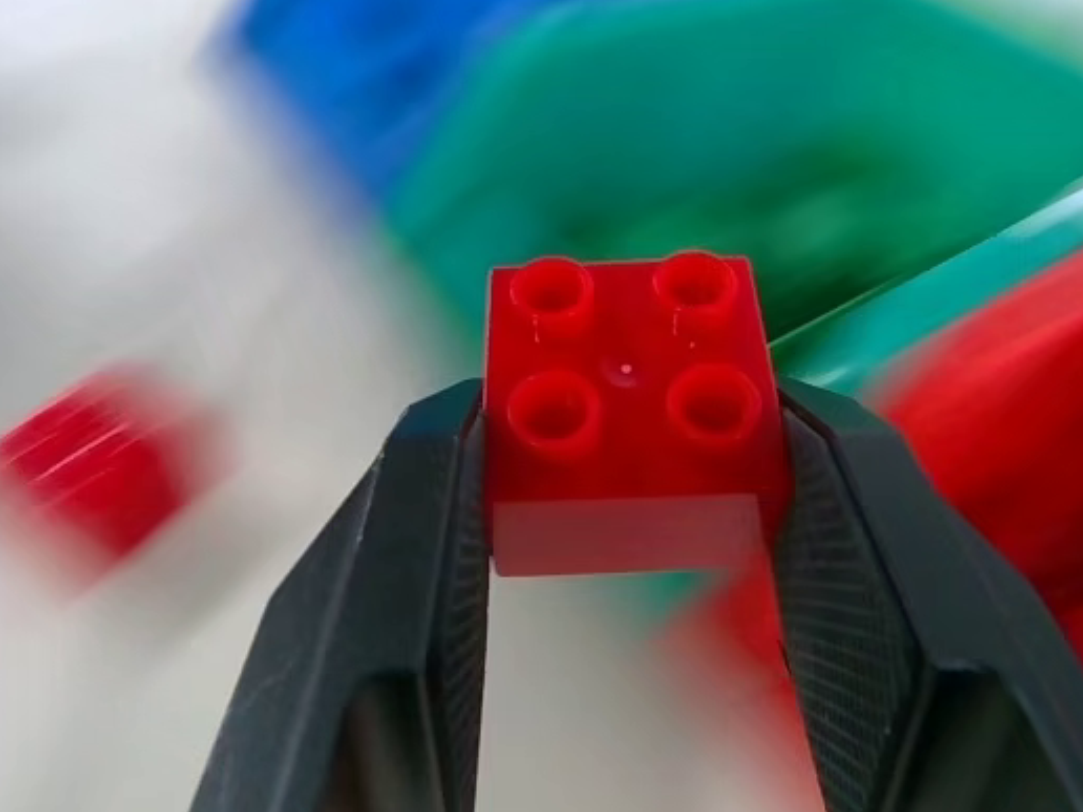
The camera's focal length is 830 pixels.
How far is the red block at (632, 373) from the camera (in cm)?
9.4
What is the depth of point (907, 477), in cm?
7.0
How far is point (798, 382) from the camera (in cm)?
9.2
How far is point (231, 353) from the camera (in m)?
0.238
